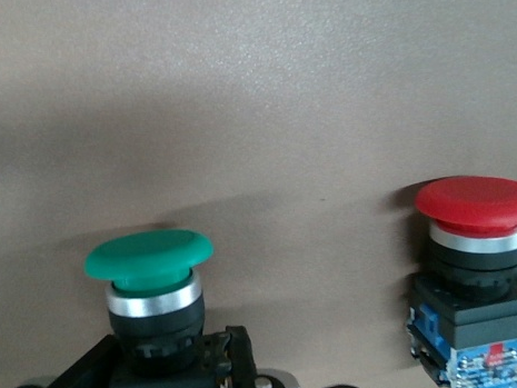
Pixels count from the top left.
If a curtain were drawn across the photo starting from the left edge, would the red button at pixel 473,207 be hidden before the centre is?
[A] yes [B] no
B
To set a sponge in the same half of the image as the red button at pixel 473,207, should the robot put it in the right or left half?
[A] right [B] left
A
